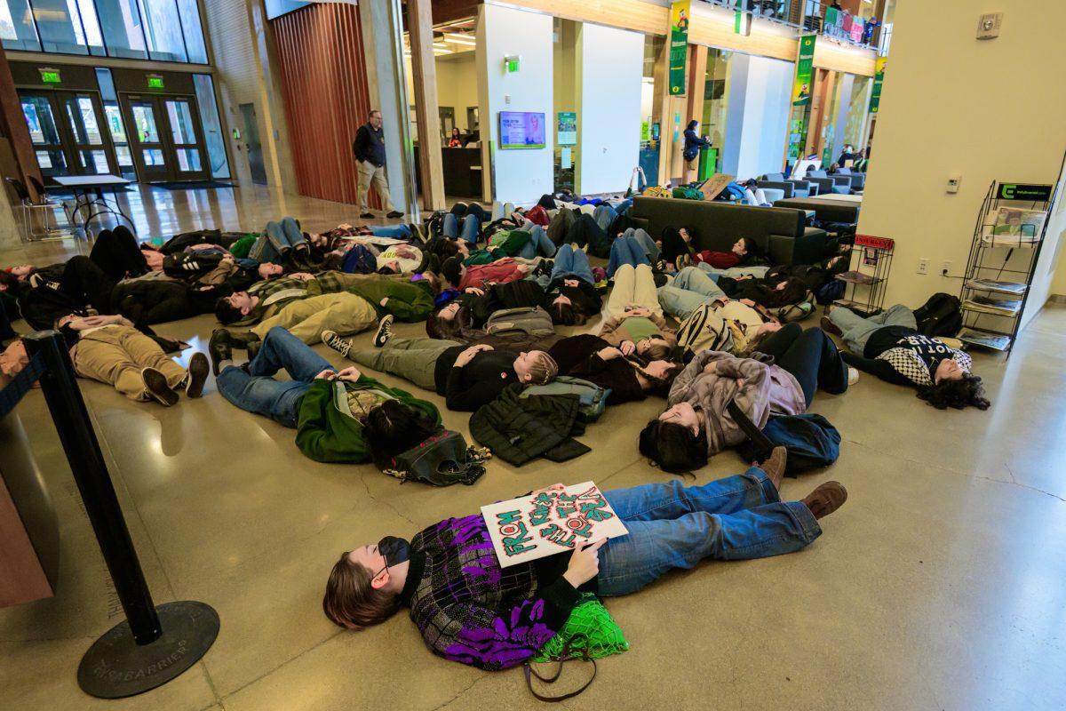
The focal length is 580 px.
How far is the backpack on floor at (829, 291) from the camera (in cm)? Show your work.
Endpoints: (816, 299), (846, 284)
Real size ≈ 33.4 cm
Size in the image = √((846 - 816)² + (299 - 284)²) = 34 px
Depth = focal length · real size / size in the image = 580 · 33.4 / 34 = 569.8 cm
